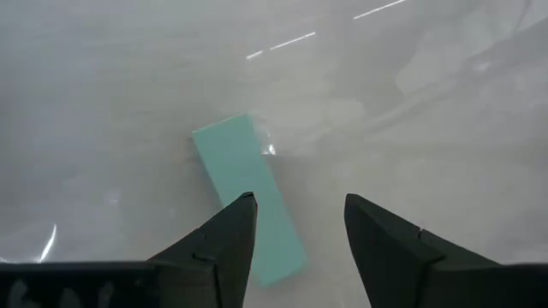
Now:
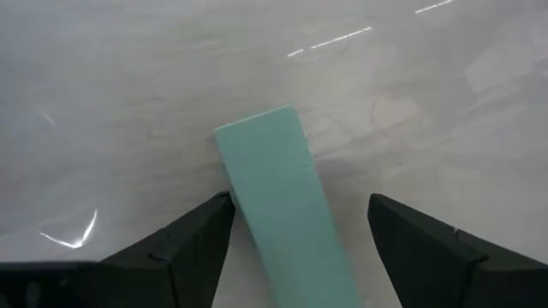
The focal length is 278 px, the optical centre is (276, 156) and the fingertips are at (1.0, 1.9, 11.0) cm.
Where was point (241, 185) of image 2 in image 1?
[216, 174]
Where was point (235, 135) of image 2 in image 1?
[209, 137]
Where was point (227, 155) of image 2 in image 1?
[204, 153]
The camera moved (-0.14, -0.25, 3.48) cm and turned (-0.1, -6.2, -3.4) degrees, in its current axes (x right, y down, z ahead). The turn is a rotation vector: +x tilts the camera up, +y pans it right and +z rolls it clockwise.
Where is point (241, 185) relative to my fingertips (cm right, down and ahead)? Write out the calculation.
Same point in image 1: (216, 174)
Lens distortion: small
Corrected for the turn = (216, 174) rotated by (0.1, 6.2, 3.4) degrees = (246, 171)
Parallax in y = 171 − 185 = -14 px
Pixels from centre = 171 − 156 = 15 px
Depth = (focal length × move down − pixels from centre × move ahead) ÷ parallax = (278 × (-0.25) − 15 × 3.48) ÷ (-14) = (-69.5 − 52.2) ÷ (-14) = -121.7 ÷ (-14) = 8.7 cm
Right of the camera = (x − centre x) × depth ÷ focal length = (241 − 276) × 8.7 ÷ 278 = -1.1 cm
Down from the camera = (y − centre y) × depth ÷ focal length = (185 − 156) × 8.7 ÷ 278 = 0.9 cm
Offset = (right, down, depth) − fingertips = (-1.1, 0.9, 8.7) − (1.0, 1.9, 11.0) = (-2.1, -1.0, -2.3) cm
Would the fingertips close on that exact spot? maybe
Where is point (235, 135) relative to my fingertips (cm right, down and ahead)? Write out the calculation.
Same point in image 1: (209, 137)
Lens distortion: small
Corrected for the turn = (209, 137) rotated by (0.1, 6.2, 3.4) degrees = (241, 134)
Parallax in x = 241 − 235 = 6 px, too small to triangulate
Depth by eye ≈ 9.4 cm
Right of the camera = (x − centre x) × depth ÷ focal length = (235 − 276) × 9.4 ÷ 278 = -1.4 cm
Down from the camera = (y − centre y) × depth ÷ focal length = (135 − 156) × 9.4 ÷ 278 = -0.7 cm
Offset = (right, down, depth) − fingertips = (-1.4, -0.7, 9.4) − (1.0, 1.9, 11.0) = (-2.4, -2.6, -1.6) cm
Would the fingertips close on that exact spot? no
